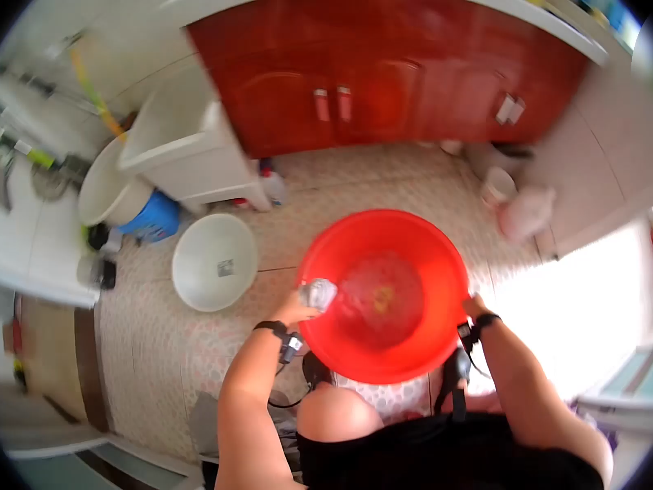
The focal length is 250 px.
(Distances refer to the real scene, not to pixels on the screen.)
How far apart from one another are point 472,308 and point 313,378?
504 millimetres

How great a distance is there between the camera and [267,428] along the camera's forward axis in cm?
26.9

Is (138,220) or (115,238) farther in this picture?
(115,238)

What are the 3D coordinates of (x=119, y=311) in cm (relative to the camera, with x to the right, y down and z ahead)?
(-98.1, 31.4, 85.2)

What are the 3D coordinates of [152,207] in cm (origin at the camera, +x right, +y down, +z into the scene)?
(-64.4, -14.1, 75.4)

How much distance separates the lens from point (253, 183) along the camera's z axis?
773mm

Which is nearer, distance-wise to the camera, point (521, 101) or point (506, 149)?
point (521, 101)

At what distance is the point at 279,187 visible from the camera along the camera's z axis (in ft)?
2.707

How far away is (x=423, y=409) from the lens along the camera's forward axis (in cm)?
65.1

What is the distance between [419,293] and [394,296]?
0.280 feet

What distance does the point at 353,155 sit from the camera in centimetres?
99.4

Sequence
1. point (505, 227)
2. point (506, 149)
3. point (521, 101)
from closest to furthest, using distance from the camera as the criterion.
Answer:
point (521, 101)
point (506, 149)
point (505, 227)

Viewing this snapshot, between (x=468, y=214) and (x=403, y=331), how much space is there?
1.694 feet

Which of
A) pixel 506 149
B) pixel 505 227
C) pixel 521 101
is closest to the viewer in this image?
pixel 521 101

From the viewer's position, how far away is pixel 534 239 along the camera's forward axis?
0.780m

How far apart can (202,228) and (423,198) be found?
834mm

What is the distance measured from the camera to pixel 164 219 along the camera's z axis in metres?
0.864

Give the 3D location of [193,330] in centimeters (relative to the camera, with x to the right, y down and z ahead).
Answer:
(-50.5, 32.4, 81.1)

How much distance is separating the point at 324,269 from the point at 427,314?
0.347 metres

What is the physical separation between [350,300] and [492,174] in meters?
0.747

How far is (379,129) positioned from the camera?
0.605 metres

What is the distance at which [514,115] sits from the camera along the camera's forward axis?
46.2cm
